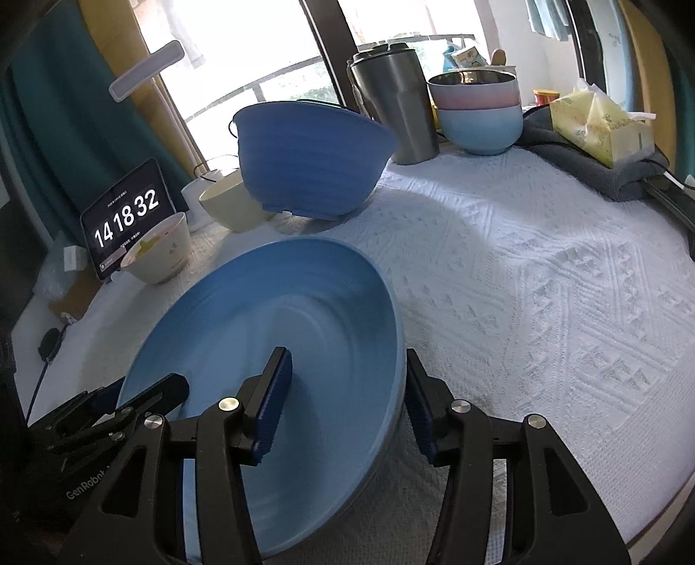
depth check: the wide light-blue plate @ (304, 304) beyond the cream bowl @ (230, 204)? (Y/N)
N
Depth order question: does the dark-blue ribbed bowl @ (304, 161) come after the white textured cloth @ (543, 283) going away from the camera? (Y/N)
Y
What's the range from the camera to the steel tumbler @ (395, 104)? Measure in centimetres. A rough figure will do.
26 cm
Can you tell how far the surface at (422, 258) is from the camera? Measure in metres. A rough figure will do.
0.18 m
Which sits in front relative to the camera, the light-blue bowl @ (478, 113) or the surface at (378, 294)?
the surface at (378, 294)
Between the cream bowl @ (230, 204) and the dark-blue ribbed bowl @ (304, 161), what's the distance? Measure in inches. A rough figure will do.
6 in
